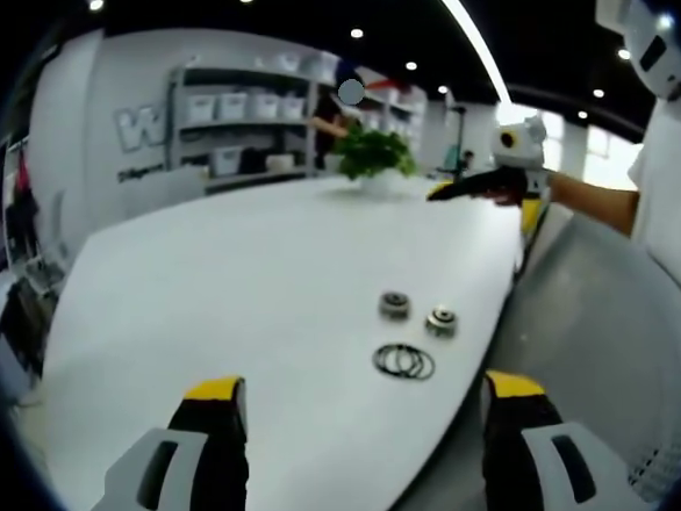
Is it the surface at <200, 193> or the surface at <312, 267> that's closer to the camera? the surface at <312, 267>
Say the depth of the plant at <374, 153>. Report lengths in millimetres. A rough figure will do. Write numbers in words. eight hundred seventy-nine millimetres
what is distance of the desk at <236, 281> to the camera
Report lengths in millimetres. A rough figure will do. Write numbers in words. three hundred seventy-five millimetres
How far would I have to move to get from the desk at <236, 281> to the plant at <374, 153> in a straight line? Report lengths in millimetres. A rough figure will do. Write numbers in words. seven hundred twenty-four millimetres
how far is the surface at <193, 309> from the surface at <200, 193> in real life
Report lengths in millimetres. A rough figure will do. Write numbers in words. one thousand seventy-four millimetres
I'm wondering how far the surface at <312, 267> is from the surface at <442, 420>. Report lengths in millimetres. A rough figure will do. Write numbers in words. three hundred seventeen millimetres
